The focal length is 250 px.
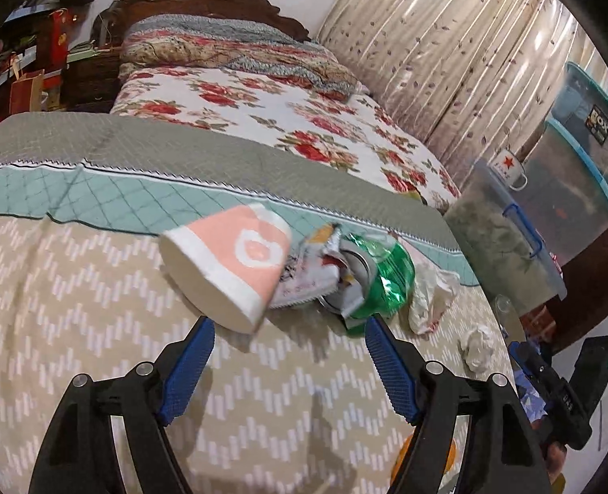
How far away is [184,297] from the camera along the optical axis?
0.164 metres

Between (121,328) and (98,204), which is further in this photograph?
(98,204)

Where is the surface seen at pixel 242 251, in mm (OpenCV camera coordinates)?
(-43, 3, 168)

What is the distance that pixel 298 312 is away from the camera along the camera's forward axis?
204 mm

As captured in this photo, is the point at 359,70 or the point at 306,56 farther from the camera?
the point at 359,70

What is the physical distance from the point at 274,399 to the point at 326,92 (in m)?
1.458

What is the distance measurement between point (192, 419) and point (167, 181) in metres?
0.229

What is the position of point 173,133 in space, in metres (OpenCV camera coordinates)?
(-0.192, -0.172, 0.303)

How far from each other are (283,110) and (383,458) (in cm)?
92.5

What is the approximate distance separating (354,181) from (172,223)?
0.351m

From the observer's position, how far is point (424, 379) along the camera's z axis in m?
0.068

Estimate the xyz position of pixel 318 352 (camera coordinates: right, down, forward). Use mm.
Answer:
(13, 85, 187)

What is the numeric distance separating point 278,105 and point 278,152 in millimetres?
553

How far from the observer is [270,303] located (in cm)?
17.8

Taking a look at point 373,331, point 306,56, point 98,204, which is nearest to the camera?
point 373,331

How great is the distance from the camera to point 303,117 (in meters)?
0.796

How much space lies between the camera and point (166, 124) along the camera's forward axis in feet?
1.031

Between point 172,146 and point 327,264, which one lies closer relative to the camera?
point 327,264

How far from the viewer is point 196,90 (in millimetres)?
639

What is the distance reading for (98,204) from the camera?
0.555 feet

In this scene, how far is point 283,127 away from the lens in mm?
661

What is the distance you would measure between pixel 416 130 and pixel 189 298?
1.586 m

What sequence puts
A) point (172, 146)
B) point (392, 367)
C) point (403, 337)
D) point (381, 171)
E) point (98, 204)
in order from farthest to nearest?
point (381, 171) > point (172, 146) > point (403, 337) > point (98, 204) > point (392, 367)
